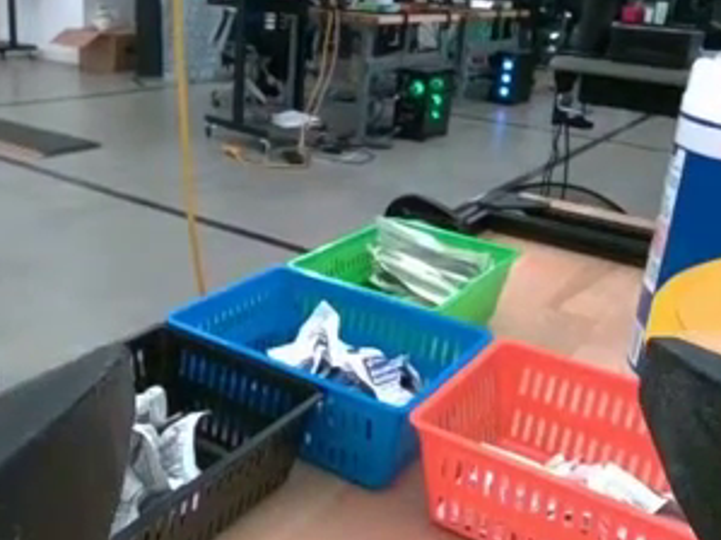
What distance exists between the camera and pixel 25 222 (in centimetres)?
279.5

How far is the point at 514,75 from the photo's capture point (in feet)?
15.61

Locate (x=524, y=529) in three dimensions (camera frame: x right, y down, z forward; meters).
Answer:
(0.070, 0.111, 0.346)

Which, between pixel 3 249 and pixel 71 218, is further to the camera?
pixel 71 218

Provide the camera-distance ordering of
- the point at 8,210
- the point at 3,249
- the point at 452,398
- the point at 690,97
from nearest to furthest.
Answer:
the point at 452,398
the point at 690,97
the point at 3,249
the point at 8,210

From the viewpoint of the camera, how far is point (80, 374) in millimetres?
92

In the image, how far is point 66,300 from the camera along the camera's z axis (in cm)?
221.6

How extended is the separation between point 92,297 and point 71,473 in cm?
229.4

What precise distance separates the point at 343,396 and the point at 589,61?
1.00 meters

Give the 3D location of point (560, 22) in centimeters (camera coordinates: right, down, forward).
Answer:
(117.8, -146.8, 463.7)

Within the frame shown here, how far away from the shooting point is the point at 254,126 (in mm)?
4008

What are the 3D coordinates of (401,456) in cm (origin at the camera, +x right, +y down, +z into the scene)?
(2.0, 9.3, 39.7)

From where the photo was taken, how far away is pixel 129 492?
0.32 m

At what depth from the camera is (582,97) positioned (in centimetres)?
127.3

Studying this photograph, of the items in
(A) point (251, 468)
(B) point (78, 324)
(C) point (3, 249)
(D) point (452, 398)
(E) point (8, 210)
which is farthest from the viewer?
(E) point (8, 210)

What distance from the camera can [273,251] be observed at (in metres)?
2.64

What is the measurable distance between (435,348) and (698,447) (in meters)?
0.37

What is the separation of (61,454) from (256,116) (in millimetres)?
4271

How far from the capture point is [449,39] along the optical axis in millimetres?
4644

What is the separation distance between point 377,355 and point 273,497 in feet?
0.32

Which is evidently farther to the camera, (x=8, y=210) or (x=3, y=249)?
(x=8, y=210)

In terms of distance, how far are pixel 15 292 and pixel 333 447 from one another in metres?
2.10

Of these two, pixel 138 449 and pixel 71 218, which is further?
pixel 71 218
